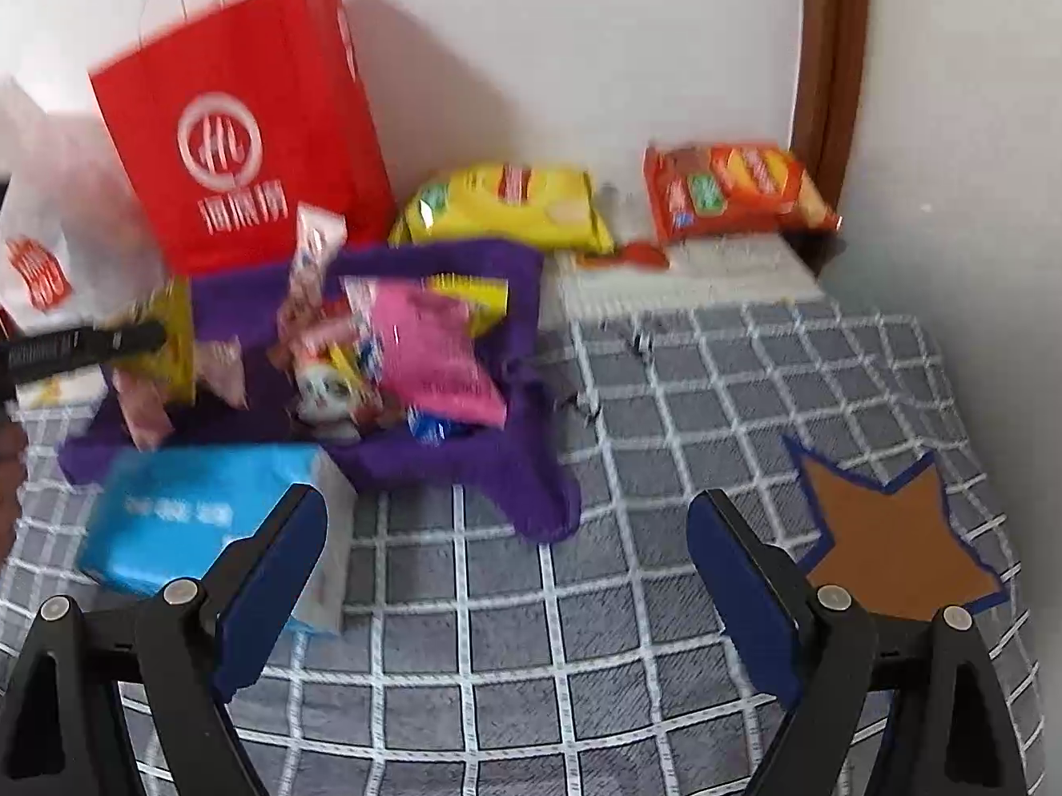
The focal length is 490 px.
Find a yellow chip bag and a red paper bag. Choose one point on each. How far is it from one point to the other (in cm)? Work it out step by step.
Yellow chip bag: at (542, 209), depth: about 41.2 cm
Red paper bag: at (239, 114), depth: about 31.8 cm
Difference across the image: about 25.3 cm
Depth difference = 41.2 - 31.8 = 9.4 cm
Total distance = sqrt(difference across the image^2 + depth difference^2) = sqrt(25.3^2 + 9.4^2) = 27.0 cm
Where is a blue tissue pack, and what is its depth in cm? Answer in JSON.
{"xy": [168, 508], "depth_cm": 19.7}
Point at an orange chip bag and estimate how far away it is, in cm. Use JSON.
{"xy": [751, 187], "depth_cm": 41.1}
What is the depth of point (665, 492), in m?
0.245
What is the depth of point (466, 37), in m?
0.391
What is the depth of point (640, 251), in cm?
41.8
